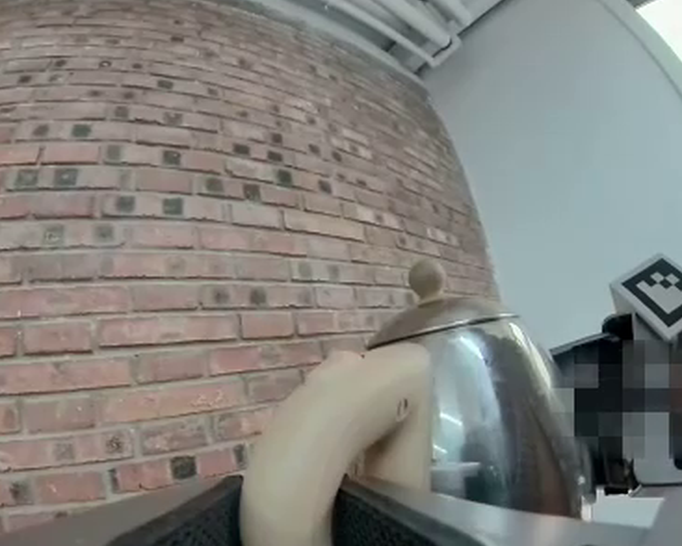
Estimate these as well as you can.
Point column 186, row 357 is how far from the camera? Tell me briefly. Roughly 15 in from the viewpoint.
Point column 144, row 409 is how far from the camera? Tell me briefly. Roughly 13 in from the viewpoint.
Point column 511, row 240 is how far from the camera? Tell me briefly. Roughly 49 in from the viewpoint.
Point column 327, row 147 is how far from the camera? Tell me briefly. Roughly 31 in from the viewpoint.
